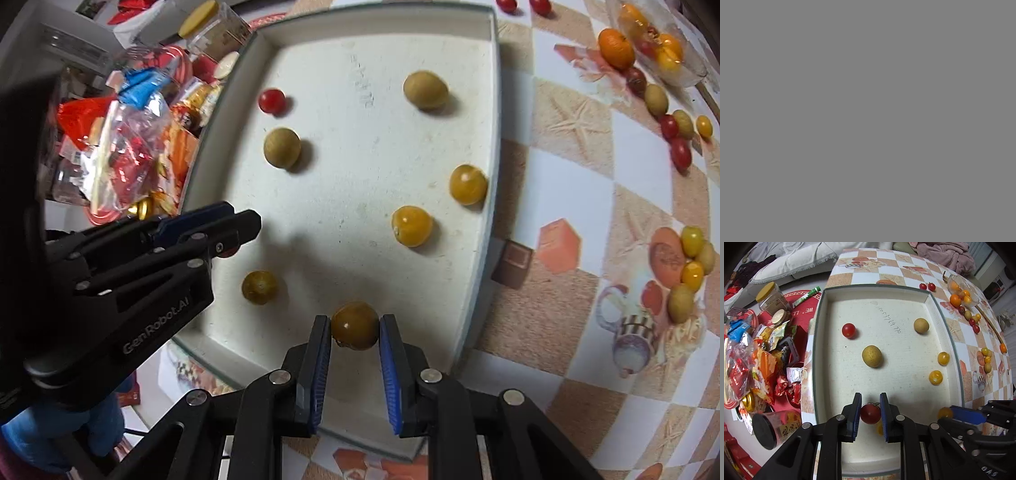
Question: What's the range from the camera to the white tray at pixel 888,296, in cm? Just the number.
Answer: 18.7

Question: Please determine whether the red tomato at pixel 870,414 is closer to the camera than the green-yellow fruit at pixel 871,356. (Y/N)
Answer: Y.

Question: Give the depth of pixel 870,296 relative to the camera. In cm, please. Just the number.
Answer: 18.3

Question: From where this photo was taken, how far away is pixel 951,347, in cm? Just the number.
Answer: 15.0

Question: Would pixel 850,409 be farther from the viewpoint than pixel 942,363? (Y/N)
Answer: N.

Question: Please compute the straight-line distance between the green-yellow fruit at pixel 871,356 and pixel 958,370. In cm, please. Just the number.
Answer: 13.9

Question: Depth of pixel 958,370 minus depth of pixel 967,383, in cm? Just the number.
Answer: -2.9

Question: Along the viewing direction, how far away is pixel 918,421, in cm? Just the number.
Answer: 14.6

